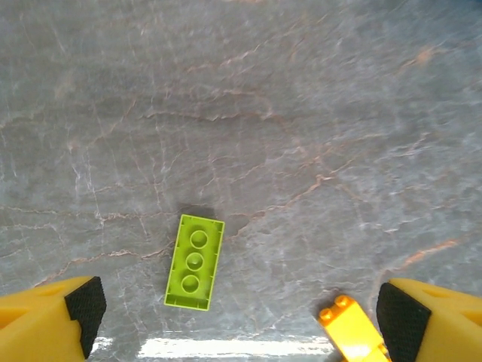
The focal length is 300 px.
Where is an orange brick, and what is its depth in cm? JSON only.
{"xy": [352, 335], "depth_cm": 22.0}
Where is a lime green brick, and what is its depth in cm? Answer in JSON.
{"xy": [194, 262], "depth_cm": 21.4}
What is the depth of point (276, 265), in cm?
23.1
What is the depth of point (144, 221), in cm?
22.0
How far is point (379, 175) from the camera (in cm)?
25.1
